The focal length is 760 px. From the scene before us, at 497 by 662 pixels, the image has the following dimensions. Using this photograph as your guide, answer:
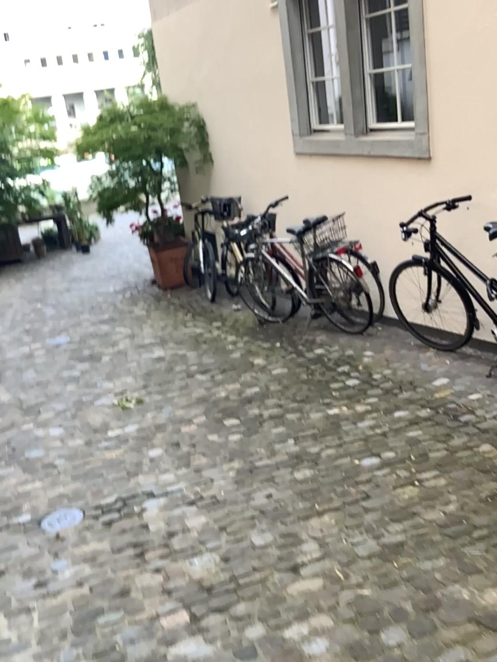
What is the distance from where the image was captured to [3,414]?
5002 millimetres

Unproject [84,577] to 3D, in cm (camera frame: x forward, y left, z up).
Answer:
(289, 62, -94)

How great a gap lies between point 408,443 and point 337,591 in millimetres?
1304

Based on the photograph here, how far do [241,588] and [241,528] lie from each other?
431 millimetres

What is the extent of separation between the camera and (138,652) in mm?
2418

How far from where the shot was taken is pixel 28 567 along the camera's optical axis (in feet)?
9.88

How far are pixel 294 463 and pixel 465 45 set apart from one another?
272 centimetres

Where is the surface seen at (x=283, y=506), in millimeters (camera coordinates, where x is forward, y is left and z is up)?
(3225, -150, -749)

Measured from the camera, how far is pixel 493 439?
3645 millimetres

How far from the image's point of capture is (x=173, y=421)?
176 inches

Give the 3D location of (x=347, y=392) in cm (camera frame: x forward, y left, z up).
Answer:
(461, -60, -38)

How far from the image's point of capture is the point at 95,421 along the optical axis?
4.64 meters

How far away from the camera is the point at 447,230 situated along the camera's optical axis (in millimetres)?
4976

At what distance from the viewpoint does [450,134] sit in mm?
4850

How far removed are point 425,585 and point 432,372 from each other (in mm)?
2385

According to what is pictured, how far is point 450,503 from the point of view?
3.06 meters
